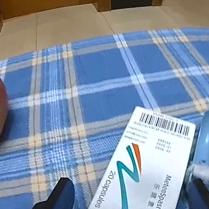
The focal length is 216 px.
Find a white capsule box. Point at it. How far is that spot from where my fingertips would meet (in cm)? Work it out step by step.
Where the fingertips would meet: pixel (133, 182), depth ≈ 13.1 cm
White capsule box: pixel (145, 174), depth ≈ 13.2 cm
Forward = object depth - fingertip depth = 13.2 - 13.1 = 0.1 cm
Right of the fingertips ≈ 0.7 cm
Down from the fingertips ≈ -0.5 cm
Total distance = sqrt(forward^2 + right^2 + down^2) = sqrt(0.1^2 + 0.7^2 + (-0.5)^2) = 0.9 cm
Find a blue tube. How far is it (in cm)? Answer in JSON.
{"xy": [208, 138], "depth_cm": 15.0}
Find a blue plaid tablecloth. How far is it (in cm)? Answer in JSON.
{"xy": [171, 69], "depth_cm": 22.6}
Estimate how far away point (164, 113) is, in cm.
18.8
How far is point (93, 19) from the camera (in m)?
1.41
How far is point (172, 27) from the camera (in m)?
1.38
